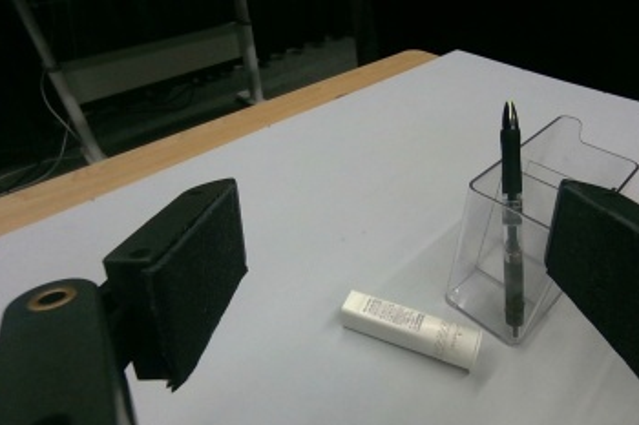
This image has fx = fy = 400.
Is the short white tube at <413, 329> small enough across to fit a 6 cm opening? yes
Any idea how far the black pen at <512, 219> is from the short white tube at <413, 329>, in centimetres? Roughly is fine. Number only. 9
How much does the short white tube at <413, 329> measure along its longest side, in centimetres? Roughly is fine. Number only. 9
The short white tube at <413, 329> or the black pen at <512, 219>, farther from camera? short white tube
